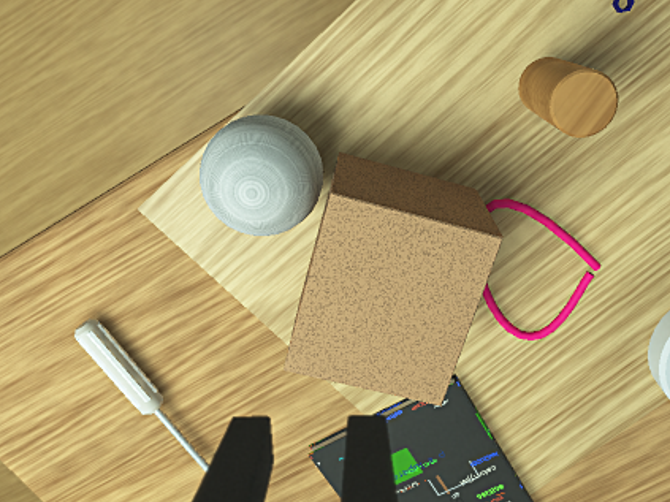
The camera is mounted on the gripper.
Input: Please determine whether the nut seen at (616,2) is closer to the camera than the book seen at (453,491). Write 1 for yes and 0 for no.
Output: 1
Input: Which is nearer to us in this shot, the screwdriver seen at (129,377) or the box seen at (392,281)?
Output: The box.
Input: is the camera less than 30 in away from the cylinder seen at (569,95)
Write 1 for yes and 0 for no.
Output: 1
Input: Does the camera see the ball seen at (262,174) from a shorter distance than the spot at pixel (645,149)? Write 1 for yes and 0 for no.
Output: 1
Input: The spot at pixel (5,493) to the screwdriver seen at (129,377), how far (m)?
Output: Close to 1.353 m.
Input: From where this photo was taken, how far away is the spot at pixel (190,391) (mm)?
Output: The depth is 437 mm.
